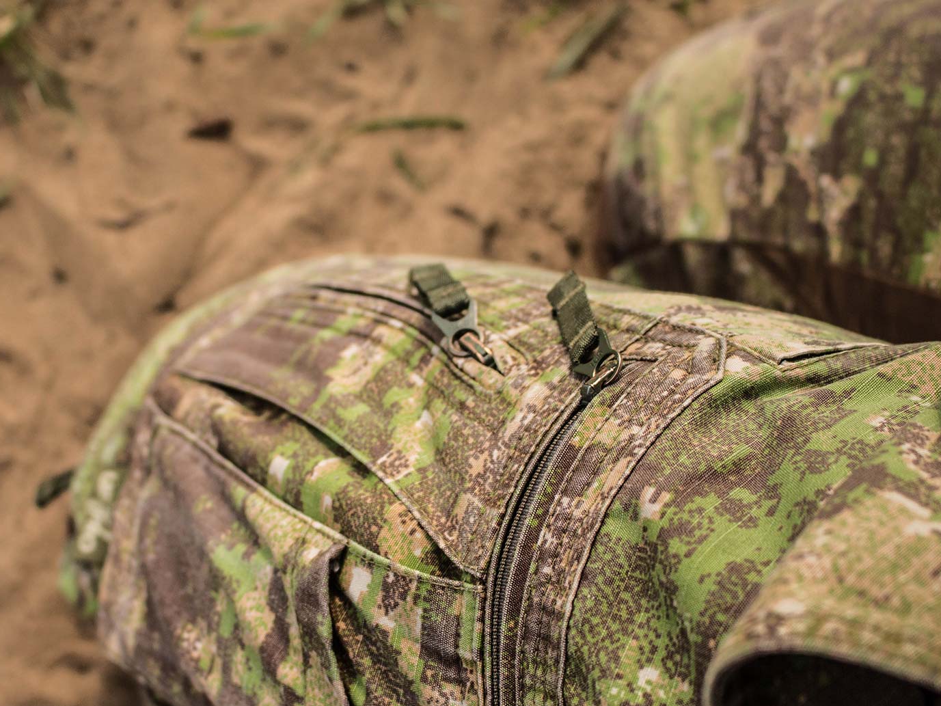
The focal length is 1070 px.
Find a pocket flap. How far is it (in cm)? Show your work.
Pixel: (398, 406)
Edges: (221, 332), (525, 466)
Size in the image = sqrt((525 - 221)^2 + (466 - 332)^2) = 332 px
Actual size: about 11.3 cm
Depth = focal length * actual size / size in the image = 1070 * 11.3 / 332 = 36.4 cm
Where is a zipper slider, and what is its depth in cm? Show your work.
Pixel: (583, 336)
Edges: (561, 277), (603, 387)
Size in the image = sqrt((603 - 561)^2 + (387 - 277)^2) = 118 px
Actual size: about 3.8 cm
Depth = focal length * actual size / size in the image = 1070 * 3.8 / 118 = 34.5 cm
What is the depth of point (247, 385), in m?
0.410
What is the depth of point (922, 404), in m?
0.293
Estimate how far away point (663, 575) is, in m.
0.297
